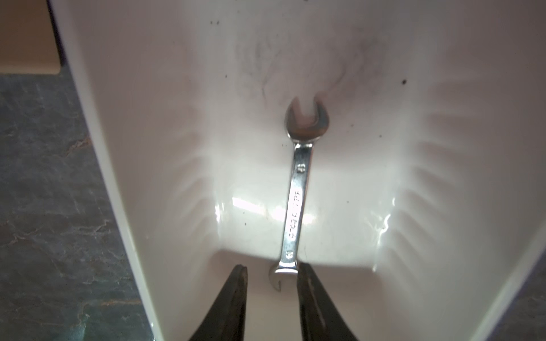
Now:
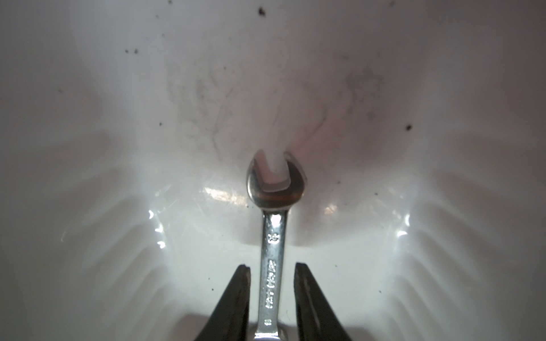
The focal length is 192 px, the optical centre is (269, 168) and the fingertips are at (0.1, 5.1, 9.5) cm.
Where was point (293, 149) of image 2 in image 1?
[320, 97]
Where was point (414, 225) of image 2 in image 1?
[409, 161]
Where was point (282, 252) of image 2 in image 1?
[307, 181]
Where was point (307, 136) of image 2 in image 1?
[330, 87]
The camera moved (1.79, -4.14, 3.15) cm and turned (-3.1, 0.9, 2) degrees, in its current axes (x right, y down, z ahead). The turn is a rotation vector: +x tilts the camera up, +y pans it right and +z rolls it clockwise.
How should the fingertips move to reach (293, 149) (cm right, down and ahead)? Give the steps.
In image 1: (320, 97)
Lens distortion: small
Without the rotation = (320, 97) rotated by (3.1, -0.9, -2) degrees = (315, 84)
Parallax in y = 84 - 149 = -65 px
Pixels from centre = 84 - 168 = -84 px
Depth = (focal length * move down - pixels from centre * move ahead) / parallax = (192 * (-4.14) - (-84) * 3.15) / (-65) = (-794.88 - (-264.6)) / (-65) = -530.28 / (-65) = 8.2 cm
Right of the camera = (x - centre x) * depth / focal length = (293 - 269) * 8.2 / 192 = 1.0 cm
Down from the camera = (y - centre y) * depth / focal length = (149 - 168) * 8.2 / 192 = -0.8 cm
From the fingertips = (right, down, depth) - fingertips = (1.0, -0.8, 8.2) - (0.1, 5.1, 9.5) = (0.9, -5.9, -1.3) cm
Is that point where the fingertips would close? no
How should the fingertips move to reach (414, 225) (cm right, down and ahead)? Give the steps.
In image 1: (409, 161)
Lens distortion: small
Without the rotation = (409, 161) rotated by (3.1, -0.9, -2) degrees = (404, 146)
Parallax in y = 146 - 225 = -79 px
Pixels from centre = 146 - 168 = -22 px
Depth = (focal length * move down - pixels from centre * move ahead) / parallax = (192 * (-4.14) - (-22) * 3.15) / (-79) = (-794.88 - (-69.3)) / (-79) = -725.58 / (-79) = 9.2 cm
Right of the camera = (x - centre x) * depth / focal length = (414 - 269) * 9.2 / 192 = 6.9 cm
Down from the camera = (y - centre y) * depth / focal length = (225 - 168) * 9.2 / 192 = 2.7 cm
From the fingertips = (right, down, depth) - fingertips = (6.9, 2.7, 9.2) - (0.1, 5.1, 9.5) = (6.8, -2.4, -0.3) cm
Is that point where the fingertips would close? no
